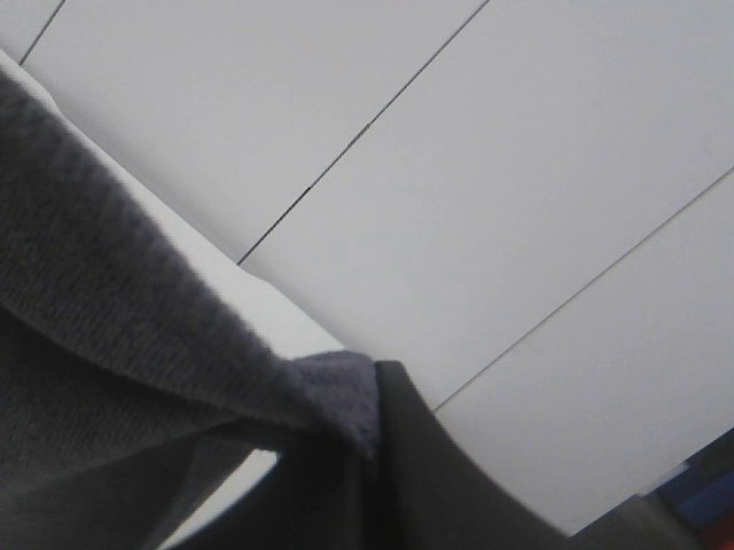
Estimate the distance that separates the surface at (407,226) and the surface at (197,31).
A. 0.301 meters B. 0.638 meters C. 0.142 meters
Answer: A
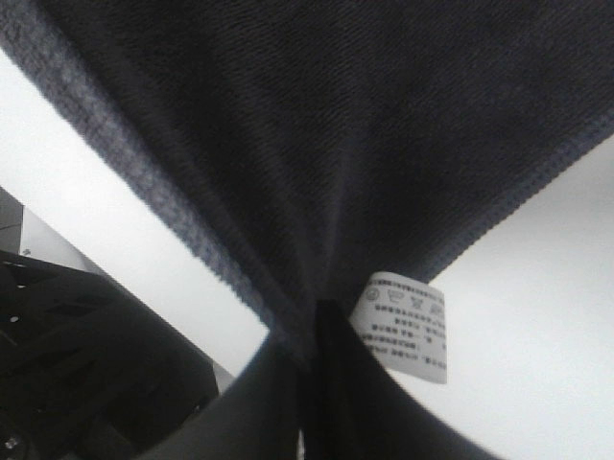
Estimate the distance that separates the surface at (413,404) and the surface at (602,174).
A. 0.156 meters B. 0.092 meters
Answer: B
